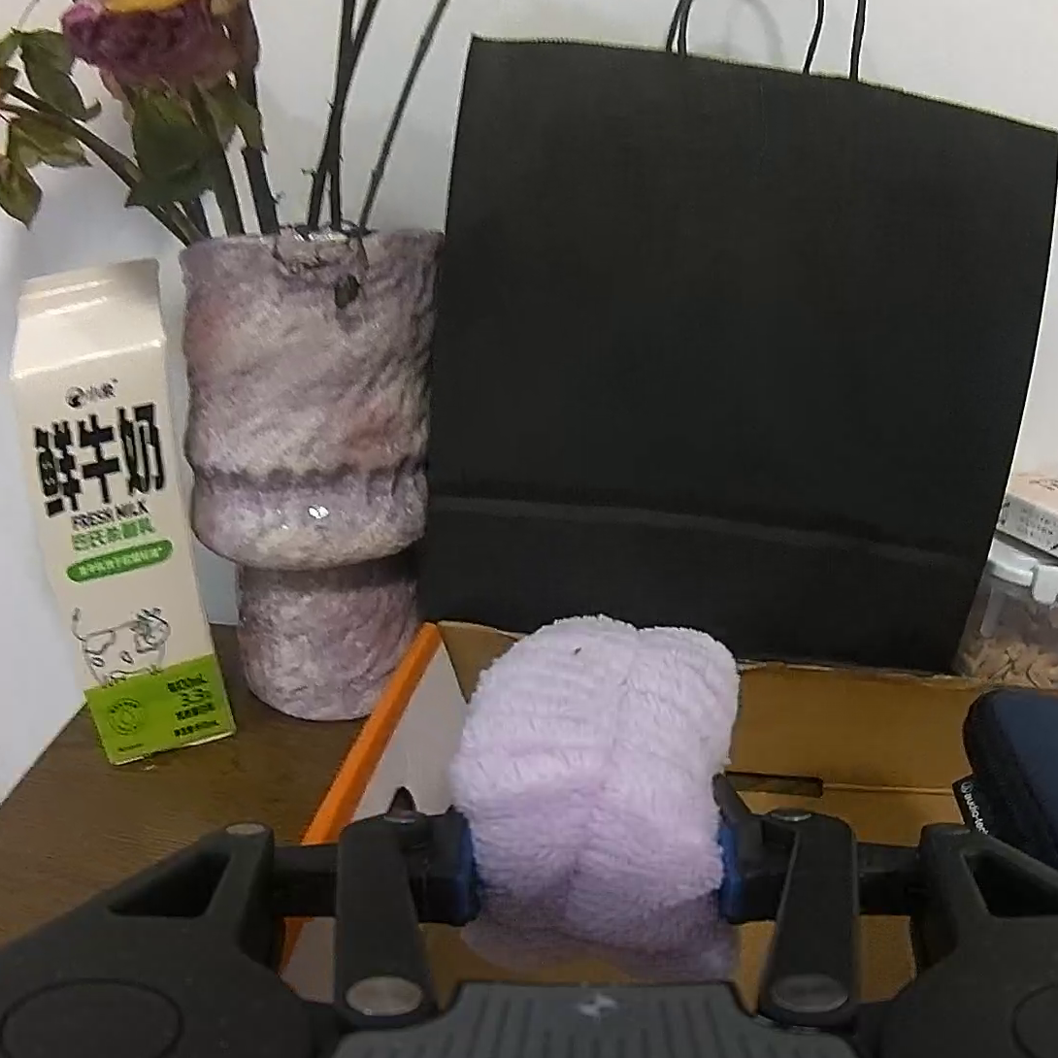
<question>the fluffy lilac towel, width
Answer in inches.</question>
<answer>Looks like 1.8 in.</answer>
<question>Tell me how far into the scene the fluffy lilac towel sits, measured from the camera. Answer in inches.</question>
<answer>The fluffy lilac towel sits about 4.5 in away.</answer>
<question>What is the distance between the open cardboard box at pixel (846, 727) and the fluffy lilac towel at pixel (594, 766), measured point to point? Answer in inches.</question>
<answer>My estimate is 9.5 in.</answer>
